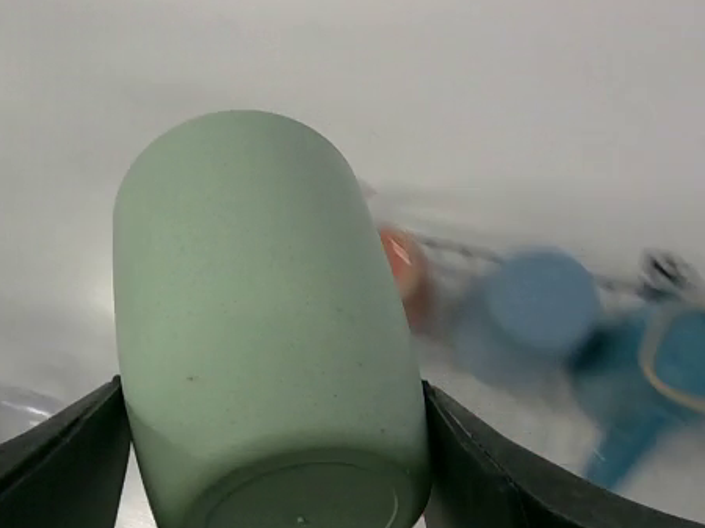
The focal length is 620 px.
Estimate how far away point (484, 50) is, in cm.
49.4
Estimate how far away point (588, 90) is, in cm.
47.4
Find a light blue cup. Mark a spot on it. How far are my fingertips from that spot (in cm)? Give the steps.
Where the fingertips would meet: pixel (270, 399), depth: about 14.9 cm
Light blue cup: pixel (676, 364), depth: about 29.1 cm
Forward = object depth - fingertip depth = 29.1 - 14.9 = 14.2 cm
Right of the fingertips: about 18.8 cm
Down from the fingertips: about 0.2 cm
Distance = sqrt(forward^2 + right^2 + down^2) = sqrt(14.2^2 + 18.8^2 + 0.2^2) = 23.6 cm
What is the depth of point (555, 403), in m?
0.437
